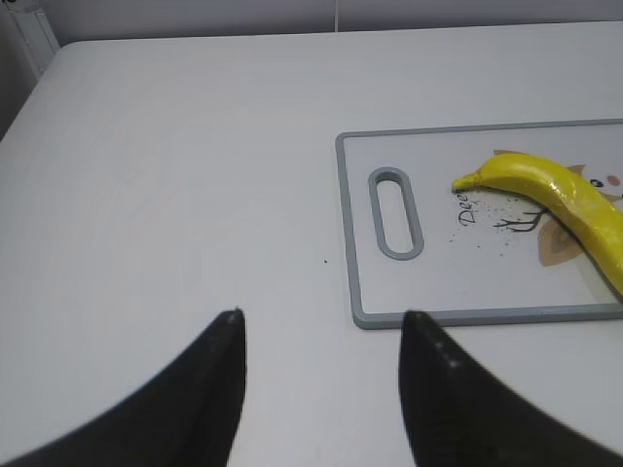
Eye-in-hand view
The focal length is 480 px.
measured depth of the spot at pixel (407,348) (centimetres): 11.2
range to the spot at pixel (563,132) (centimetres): 49.1
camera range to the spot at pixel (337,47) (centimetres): 62.8
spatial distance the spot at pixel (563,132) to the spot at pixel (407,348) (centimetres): 45.9
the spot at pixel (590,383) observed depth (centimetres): 33.3
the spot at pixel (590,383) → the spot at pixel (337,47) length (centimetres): 47.7
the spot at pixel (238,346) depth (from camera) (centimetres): 11.2
